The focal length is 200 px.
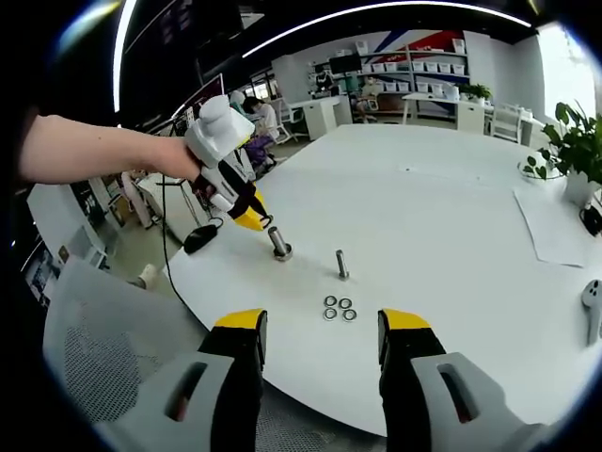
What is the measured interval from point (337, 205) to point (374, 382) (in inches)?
14.56

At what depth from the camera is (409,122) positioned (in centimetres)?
372.3

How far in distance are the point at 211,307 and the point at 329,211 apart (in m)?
0.323

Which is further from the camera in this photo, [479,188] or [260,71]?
[260,71]

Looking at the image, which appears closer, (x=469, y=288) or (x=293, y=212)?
(x=469, y=288)

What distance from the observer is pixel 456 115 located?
1.980 metres

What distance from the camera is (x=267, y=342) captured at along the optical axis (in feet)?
0.794

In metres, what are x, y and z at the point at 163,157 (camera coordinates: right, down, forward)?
(-0.200, -0.088, 0.193)

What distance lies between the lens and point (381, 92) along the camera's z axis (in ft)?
13.987

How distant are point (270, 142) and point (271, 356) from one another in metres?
2.801

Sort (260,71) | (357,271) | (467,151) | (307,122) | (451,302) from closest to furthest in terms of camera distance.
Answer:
(451,302) < (357,271) < (467,151) < (307,122) < (260,71)

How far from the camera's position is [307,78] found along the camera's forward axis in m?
4.755

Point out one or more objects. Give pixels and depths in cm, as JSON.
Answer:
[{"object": "upright stud", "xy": [342, 265], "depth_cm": 27.9}, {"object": "table", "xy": [451, 235], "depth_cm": 30.4}]

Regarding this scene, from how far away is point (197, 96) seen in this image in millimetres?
592

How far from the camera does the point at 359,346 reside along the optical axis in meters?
0.214

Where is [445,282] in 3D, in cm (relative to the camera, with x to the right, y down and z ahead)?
(19.6, 8.8, 24.3)

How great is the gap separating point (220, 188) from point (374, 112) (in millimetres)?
5313

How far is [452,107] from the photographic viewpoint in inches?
133.46
